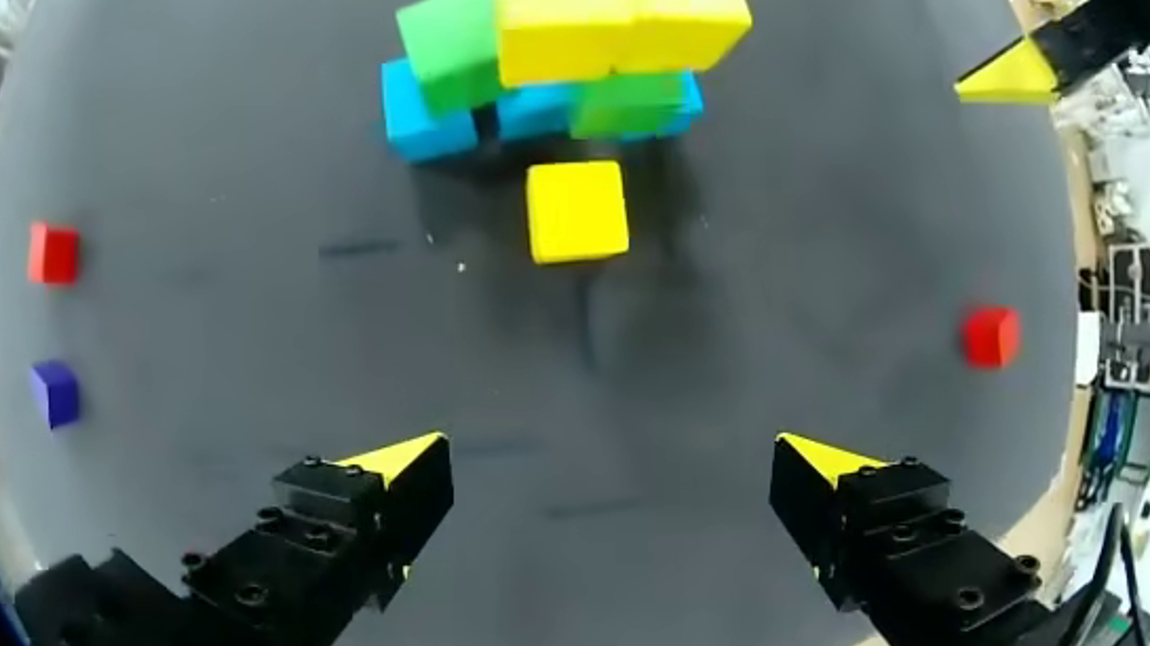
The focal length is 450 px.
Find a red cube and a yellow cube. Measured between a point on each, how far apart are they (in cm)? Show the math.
Red cube: pixel (990, 330), depth ≈ 21.2 cm
Yellow cube: pixel (575, 199), depth ≈ 14.1 cm
Gap in the image plane ≈ 25.2 cm
Depth gap = 21.2 - 14.1 = 7.1 cm
Distance = sqrt(gap in the image plane^2 + depth gap^2) = sqrt(25.2^2 + 7.1^2) = 26.2 cm
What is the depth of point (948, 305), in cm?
22.1
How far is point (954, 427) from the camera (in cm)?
22.2
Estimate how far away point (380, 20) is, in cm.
15.0
